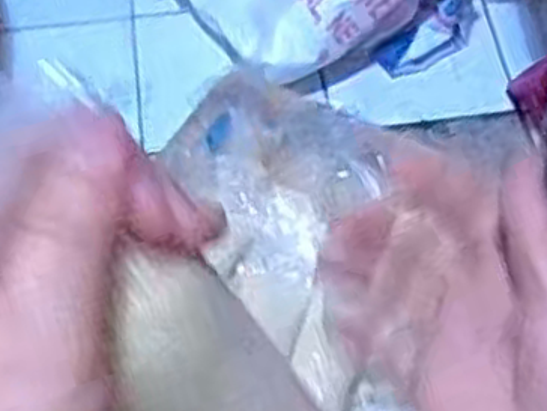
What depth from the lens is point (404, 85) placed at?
46.10 inches

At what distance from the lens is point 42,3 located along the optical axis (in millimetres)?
1255

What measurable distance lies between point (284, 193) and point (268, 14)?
0.324 m

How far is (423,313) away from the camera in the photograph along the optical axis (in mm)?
412

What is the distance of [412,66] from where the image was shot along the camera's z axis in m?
1.172

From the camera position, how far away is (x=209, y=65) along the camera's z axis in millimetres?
1138

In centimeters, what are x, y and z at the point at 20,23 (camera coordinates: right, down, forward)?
(-29.1, -21.0, 123.8)

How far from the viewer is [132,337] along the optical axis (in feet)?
0.830

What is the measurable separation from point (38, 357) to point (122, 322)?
0.029 metres

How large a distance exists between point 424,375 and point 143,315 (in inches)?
7.10

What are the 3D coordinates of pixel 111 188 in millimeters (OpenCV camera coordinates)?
(-35, -4, 235)

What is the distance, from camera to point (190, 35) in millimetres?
1177

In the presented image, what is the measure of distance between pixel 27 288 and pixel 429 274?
0.218m

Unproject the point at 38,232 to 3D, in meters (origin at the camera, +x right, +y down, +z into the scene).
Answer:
(-0.050, 0.006, 0.228)

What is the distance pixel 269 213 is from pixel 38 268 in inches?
25.06

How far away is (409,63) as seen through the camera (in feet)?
3.830

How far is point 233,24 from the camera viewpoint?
1146mm

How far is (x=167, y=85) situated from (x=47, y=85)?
0.137 m
